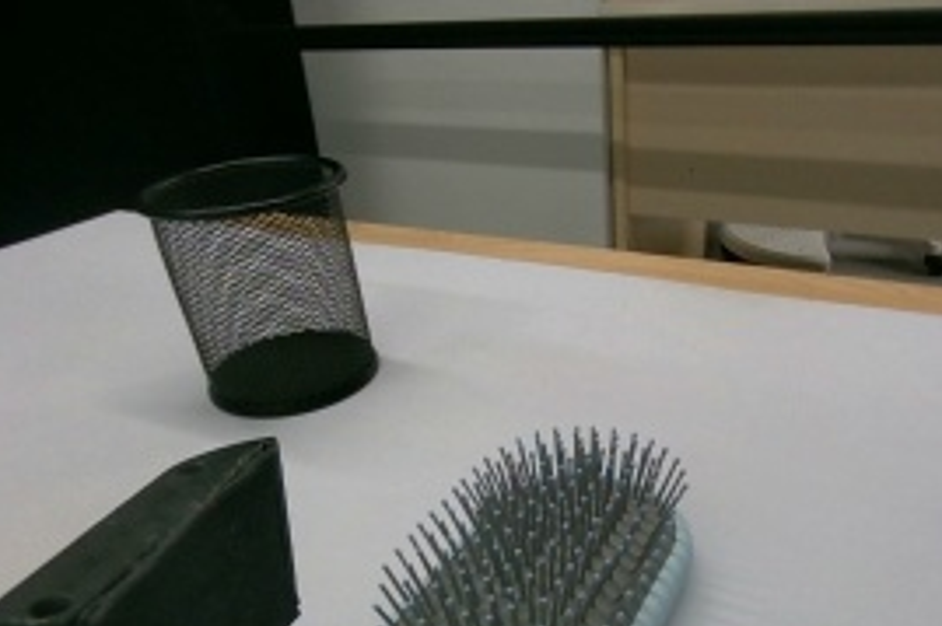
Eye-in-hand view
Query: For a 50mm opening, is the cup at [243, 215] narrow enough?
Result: No.
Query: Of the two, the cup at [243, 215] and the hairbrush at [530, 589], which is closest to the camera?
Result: The hairbrush.
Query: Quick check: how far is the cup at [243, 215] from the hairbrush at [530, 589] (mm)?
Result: Approx. 196mm.
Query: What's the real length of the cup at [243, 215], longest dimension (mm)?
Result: Approx. 123mm.
